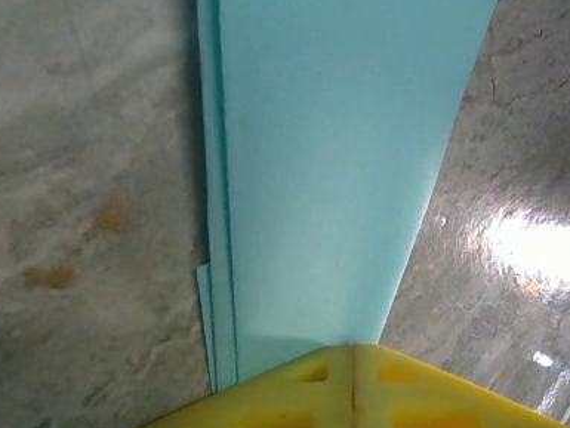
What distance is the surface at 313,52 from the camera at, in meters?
0.068 meters
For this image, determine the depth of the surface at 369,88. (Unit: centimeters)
7.7 centimeters
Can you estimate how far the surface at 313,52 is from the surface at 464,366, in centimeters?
9.3 centimeters
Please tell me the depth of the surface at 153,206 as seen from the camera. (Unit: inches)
2.5 inches
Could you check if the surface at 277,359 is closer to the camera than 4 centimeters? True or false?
false
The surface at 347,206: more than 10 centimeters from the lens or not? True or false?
false
